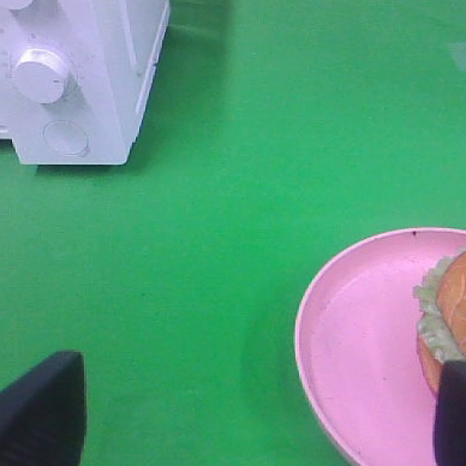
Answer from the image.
Side to side, the width of the round button seen at [65, 136] is about 3.5 centimetres.
distance from the plate seen at [371, 400] to the white timer knob seen at [41, 71] is roughly 32.4 centimetres
Of the round button seen at [65, 136] and the plate seen at [371, 400], the shallower in depth is the plate.
In camera coordinates, the white timer knob seen at [41, 71] has a depth of 43.4 centimetres.
